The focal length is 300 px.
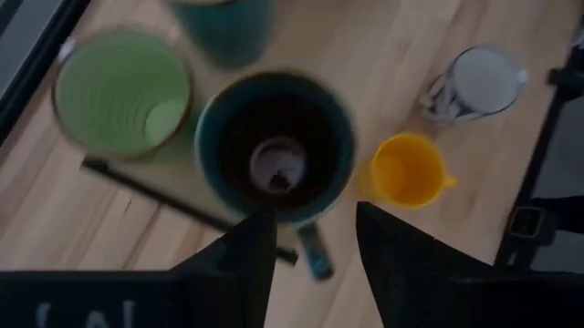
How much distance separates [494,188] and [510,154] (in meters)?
0.06

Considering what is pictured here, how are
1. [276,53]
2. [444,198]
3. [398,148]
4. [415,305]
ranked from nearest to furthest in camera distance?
[415,305] < [276,53] < [398,148] < [444,198]

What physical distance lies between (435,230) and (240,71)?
13.98 inches

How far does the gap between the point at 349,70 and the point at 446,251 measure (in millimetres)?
262

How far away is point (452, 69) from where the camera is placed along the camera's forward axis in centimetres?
35.4

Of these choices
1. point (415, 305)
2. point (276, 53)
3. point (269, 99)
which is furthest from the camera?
point (276, 53)

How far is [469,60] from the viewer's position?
35.5 cm

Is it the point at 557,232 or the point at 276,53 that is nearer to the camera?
the point at 276,53

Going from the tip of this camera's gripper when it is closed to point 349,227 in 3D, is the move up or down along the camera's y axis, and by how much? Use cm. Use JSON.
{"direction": "down", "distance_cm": 6.9}

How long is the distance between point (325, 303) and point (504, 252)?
0.28 metres

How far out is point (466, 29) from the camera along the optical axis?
47.8cm

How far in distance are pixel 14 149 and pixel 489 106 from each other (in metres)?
0.64

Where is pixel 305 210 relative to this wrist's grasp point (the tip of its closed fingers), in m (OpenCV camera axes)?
(-0.003, 0.008, 0.072)

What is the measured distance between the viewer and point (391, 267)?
0.08 m

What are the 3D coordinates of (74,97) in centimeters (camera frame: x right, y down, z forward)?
(-13.8, -4.4, 18.4)

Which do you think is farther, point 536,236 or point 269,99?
point 536,236

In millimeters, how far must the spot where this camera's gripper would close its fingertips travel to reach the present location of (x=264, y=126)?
118

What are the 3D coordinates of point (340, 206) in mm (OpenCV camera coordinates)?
(68, 58, 433)

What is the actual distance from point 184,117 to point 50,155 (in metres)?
0.37

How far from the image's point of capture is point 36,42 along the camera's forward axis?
1.405 feet

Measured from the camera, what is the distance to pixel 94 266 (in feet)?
1.32

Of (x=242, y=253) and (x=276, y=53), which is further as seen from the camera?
(x=276, y=53)

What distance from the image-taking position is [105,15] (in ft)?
1.47

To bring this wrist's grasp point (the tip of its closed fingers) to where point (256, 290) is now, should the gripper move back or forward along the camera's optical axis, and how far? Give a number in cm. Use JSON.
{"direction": "back", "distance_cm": 3.8}

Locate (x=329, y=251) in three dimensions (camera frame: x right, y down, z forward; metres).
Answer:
(0.051, 0.121, 0.424)

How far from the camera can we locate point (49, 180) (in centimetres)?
41.5

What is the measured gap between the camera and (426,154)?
36.4cm
